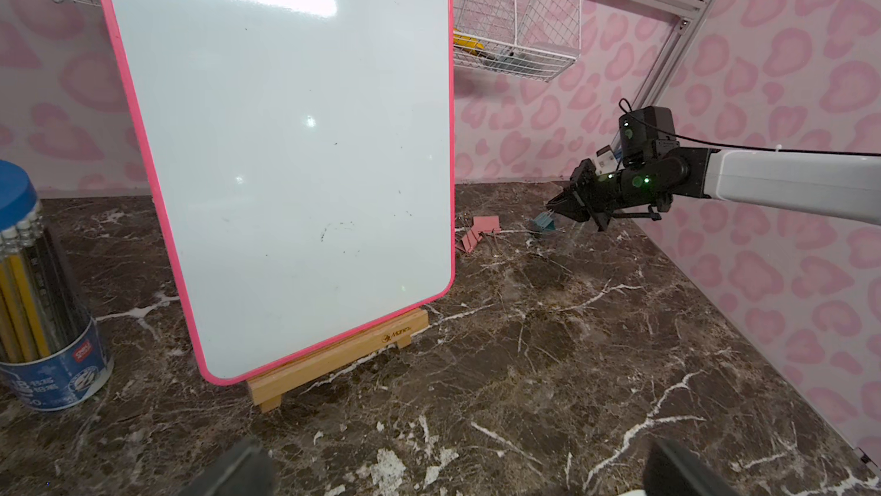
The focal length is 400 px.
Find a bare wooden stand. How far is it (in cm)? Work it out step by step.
Location: (327, 359)
Edges: (252, 398), (427, 321)
Size in the image = √((427 - 252)² + (398 - 321)²) = 191 px
Physical size ≈ 18.3 cm
Depth = focal length · physical size / size in the image = 400 · 18.3 / 191 = 38.3 cm
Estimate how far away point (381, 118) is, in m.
0.383
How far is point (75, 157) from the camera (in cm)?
52.0
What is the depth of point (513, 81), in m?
0.732
